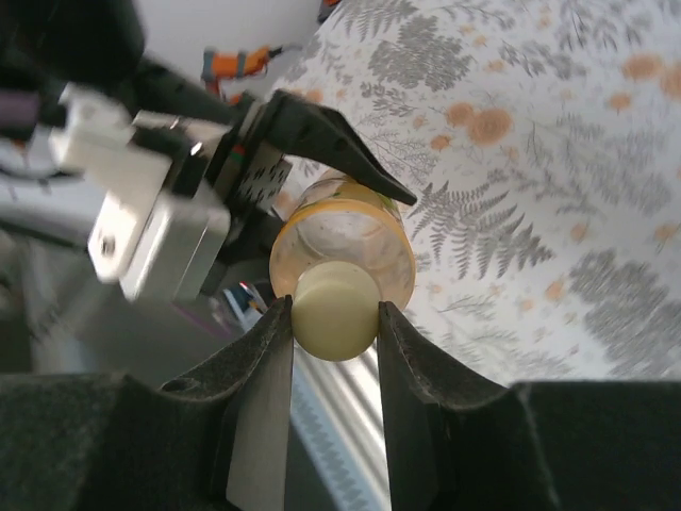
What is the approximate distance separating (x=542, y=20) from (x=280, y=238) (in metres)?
0.45

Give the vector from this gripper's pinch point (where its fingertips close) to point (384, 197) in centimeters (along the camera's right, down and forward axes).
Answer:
(2.6, -5.1, 9.0)

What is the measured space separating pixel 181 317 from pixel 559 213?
0.54 meters

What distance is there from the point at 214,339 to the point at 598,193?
49.9 centimetres

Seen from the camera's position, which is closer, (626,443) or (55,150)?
(626,443)

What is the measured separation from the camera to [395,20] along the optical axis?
22.99 inches

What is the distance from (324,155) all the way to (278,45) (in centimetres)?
61.3

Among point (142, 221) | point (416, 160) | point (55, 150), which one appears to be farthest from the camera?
point (416, 160)

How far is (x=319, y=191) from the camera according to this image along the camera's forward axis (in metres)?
0.22

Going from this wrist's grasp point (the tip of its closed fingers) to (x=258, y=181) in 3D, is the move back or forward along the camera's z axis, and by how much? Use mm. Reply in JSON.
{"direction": "forward", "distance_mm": 66}

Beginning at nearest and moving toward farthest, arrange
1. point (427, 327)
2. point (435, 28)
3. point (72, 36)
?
point (72, 36)
point (427, 327)
point (435, 28)

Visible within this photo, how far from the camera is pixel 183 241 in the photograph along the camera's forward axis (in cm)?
14.0

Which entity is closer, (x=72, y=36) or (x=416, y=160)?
(x=72, y=36)

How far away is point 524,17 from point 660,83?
0.17m

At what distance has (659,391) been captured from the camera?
0.04 metres

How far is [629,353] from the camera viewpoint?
0.33m

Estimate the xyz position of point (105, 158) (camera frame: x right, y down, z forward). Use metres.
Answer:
(-0.068, -0.028, 0.119)

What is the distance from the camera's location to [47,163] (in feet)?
1.35

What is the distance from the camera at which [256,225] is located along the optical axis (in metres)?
0.25

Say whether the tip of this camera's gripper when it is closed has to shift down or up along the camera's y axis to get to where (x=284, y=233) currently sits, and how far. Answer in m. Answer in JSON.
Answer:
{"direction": "up", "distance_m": 0.028}

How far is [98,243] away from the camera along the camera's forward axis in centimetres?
15.4

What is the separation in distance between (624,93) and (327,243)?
0.38 metres

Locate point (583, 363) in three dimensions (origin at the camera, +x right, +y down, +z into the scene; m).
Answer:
(0.202, 0.092, 0.347)

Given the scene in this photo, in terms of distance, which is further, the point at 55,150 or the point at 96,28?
the point at 96,28

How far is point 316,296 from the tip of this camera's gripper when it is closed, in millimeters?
18

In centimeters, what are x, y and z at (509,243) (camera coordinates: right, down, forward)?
(16.3, -1.0, 40.9)

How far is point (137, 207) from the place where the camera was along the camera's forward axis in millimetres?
135
